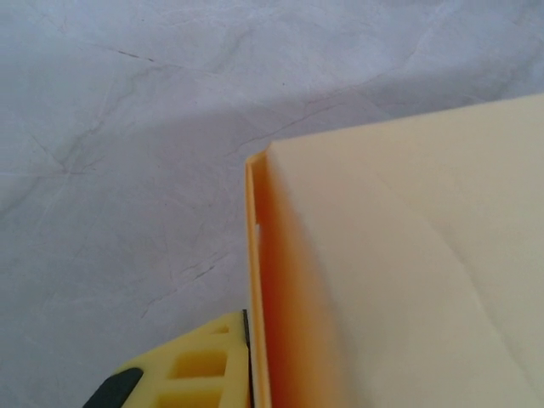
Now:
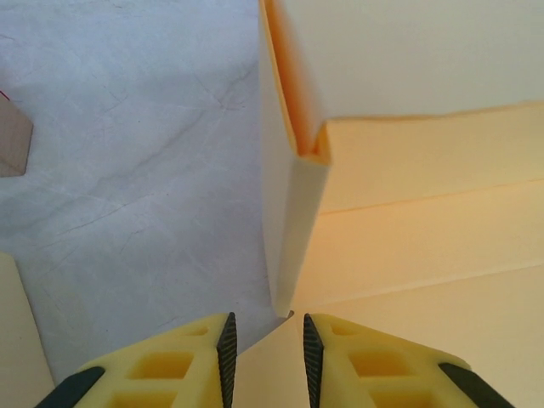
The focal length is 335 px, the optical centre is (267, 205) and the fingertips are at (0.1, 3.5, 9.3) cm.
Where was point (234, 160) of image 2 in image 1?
[81, 243]
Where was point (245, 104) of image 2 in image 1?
[96, 166]
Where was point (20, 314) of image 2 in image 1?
out of view
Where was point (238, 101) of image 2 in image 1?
[87, 162]
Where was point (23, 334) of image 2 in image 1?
out of view
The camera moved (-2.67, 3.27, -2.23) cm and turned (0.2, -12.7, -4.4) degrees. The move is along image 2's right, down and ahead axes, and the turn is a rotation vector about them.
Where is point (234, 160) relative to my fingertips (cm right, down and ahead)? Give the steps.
Match in image 1: (81, 243)
Lens distortion: small
Corrected for the turn = (81, 243) rotated by (-0.2, 12.7, 4.4) degrees = (167, 230)
Disparity in y = 230 - 160 = 70 px
Pixels from centre = 230 - 205 = 25 px
Depth = (focal length * move down - pixels from centre * move ahead) / disparity = (335 * 3.27 - 25 * (-2.23)) / 70 = (1095.45 - (-55.75)) / 70 = 1151.2 / 70 = 16.4 cm
Right of the camera = (x - centre x) * depth / focal length = (234 - 267) * 16.4 / 335 = -1.6 cm
Down from the camera = (y - centre y) * depth / focal length = (160 - 205) * 16.4 / 335 = -2.2 cm
Offset = (right, down, depth) - fingertips = (-1.6, -2.2, 16.4) - (0.1, 3.5, 9.3) = (-1.7, -5.7, 7.1) cm
Would the fingertips close on that exact spot? no
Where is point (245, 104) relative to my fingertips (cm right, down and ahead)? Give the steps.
Match in image 1: (96, 166)
Lens distortion: small
Corrected for the turn = (96, 166) rotated by (-0.2, 12.7, 4.4) degrees = (184, 161)
Disparity in x = 184 - 245 = -61 px
Pixels from centre = 184 - 267 = -83 px
Depth = (focal length * move right - pixels from centre * move ahead) / disparity = (335 * (-2.67) - (-83) * (-2.23)) / (-61) = (-894.45 - 185.09) / (-61) = -1079.54 / (-61) = 17.7 cm
Right of the camera = (x - centre x) * depth / focal length = (245 - 267) * 17.7 / 335 = -1.2 cm
Down from the camera = (y - centre y) * depth / focal length = (104 - 205) * 17.7 / 335 = -5.3 cm
Offset = (right, down, depth) - fingertips = (-1.2, -5.3, 17.7) - (0.1, 3.5, 9.3) = (-1.3, -8.8, 8.4) cm
Would the fingertips close on that exact spot? no
